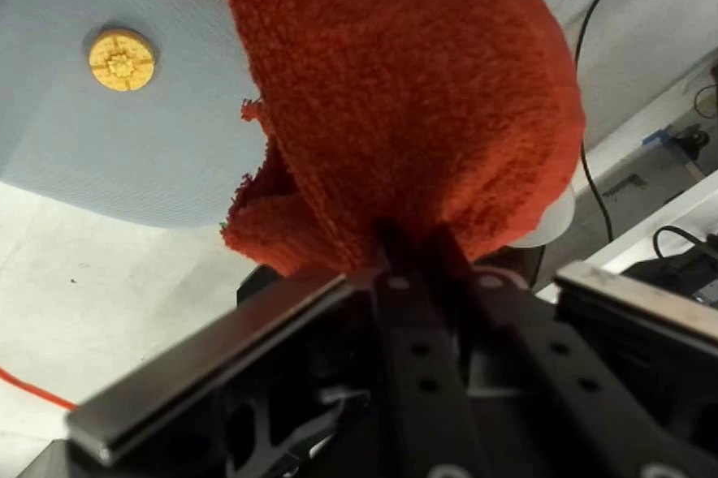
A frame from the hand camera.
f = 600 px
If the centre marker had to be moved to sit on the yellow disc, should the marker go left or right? Left
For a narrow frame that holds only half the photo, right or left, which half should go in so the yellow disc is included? Left
